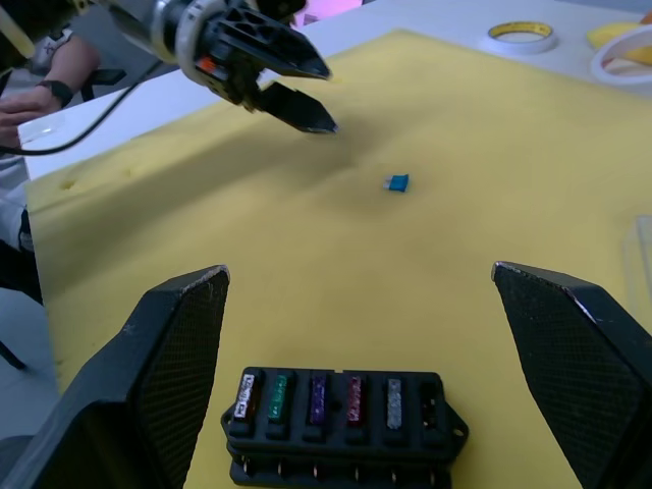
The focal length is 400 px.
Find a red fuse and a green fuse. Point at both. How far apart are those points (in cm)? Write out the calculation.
Red fuse: pixel (354, 412), depth ~ 16.3 cm
Green fuse: pixel (277, 402), depth ~ 17.0 cm
Offset in the image plane ~ 3.2 cm
Depth offset = 17.0 - 16.3 = 0.7 cm
Distance = sqrt(offset in the image plane**2 + depth offset**2) = sqrt(3.2**2 + 0.7**2) = 3.3 cm
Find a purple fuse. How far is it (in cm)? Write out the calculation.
Position in the image: (318, 392)
Edges: (316, 424), (318, 376)
Span in pixels = sqrt((318 - 316)**2 + (424 - 376)**2) = 48 px
Physical span ~ 2.0 cm
Depth = focal length * physical span / span in pixels = 400 * 2.0 / 48 = 16.7 cm
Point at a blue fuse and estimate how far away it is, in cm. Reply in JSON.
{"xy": [397, 182], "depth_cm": 30.7}
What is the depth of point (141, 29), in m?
0.292
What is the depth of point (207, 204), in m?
0.321
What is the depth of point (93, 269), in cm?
28.8
